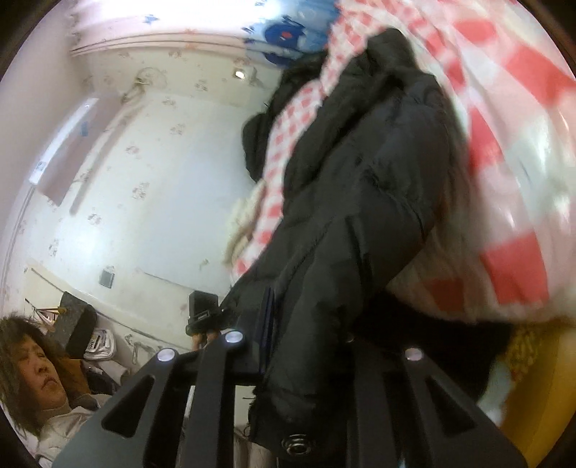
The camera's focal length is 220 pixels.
**Depth to the spot at pixel 133,144, please. Report lengths in cm. No need to be exact. Digits only.**
110

**Depth to the spot at pixel 184,148, please. Report lengths in cm. No need to be exact. Digits only.**
121

**Depth to the spot at pixel 339,60, please. Report lengths in cm. No need to be exact. Digits only.**
64

